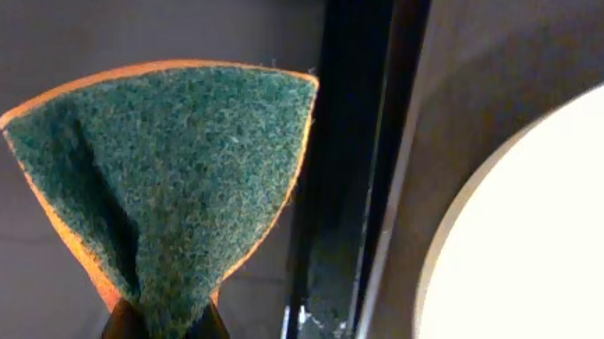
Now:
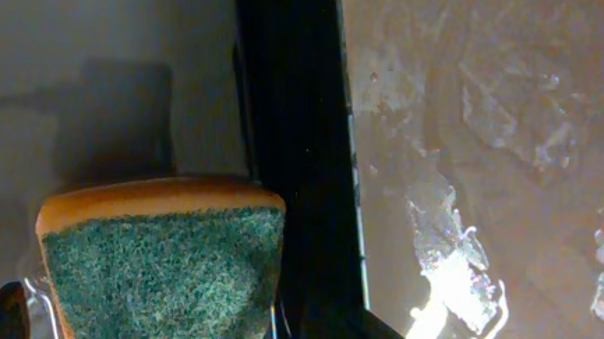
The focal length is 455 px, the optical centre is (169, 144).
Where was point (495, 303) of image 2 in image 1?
out of view
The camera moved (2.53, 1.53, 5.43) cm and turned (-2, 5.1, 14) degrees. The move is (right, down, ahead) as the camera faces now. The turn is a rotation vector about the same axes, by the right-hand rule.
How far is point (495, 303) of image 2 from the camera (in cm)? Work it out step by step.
In image 1: out of view, so can't triangulate
Depth: about 13.5 cm
